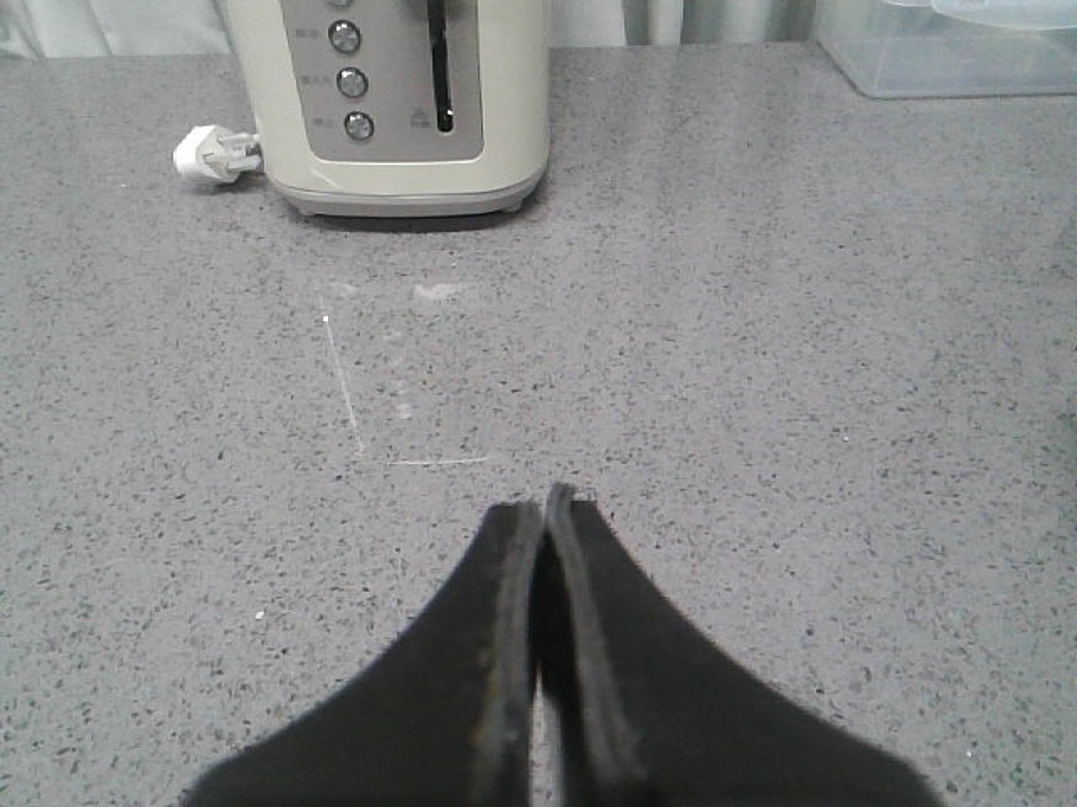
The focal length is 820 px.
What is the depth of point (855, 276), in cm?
41.0
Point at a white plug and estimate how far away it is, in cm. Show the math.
Pixel: (209, 155)
Opposite edges: (217, 125), (217, 184)
Size in pixels = 184 - 125 = 59 px
Real size ≈ 3.2 cm
Distance = focal length * real size / size in pixels = 820 * 3.2 / 59 = 44.5 cm
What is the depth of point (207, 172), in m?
0.457
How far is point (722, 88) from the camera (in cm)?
57.5
